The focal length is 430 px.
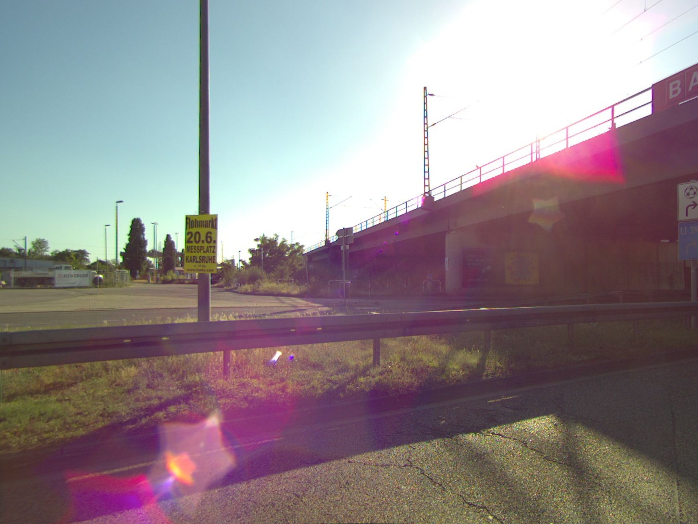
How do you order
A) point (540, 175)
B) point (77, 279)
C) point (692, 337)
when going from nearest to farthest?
point (692, 337), point (540, 175), point (77, 279)

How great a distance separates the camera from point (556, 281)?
118 ft

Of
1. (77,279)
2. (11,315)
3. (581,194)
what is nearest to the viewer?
(11,315)

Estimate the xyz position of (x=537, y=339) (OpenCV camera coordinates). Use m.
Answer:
(3.48, 1.37, 7.79)

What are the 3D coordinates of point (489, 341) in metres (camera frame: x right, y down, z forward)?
(2.50, 1.36, 7.53)

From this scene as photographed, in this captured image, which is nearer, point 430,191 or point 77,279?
point 430,191

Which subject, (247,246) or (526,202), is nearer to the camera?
(526,202)

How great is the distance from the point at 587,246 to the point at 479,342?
36103 millimetres

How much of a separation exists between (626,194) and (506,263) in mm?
14565

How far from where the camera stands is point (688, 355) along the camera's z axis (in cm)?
742

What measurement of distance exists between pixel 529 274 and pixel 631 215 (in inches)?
354

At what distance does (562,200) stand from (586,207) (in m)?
3.91

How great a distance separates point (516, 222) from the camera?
104 feet

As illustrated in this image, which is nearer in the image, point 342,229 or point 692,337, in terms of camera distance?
point 692,337

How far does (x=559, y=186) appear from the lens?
2174cm

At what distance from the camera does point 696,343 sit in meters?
7.82

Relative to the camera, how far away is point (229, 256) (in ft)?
200

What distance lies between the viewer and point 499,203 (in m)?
26.9

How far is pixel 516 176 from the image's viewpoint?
21.9 meters

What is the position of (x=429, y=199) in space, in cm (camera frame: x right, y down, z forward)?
(605, -445, 3189)

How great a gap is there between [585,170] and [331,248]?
54453 millimetres

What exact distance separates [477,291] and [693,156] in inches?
593

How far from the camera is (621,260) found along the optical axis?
39042 mm
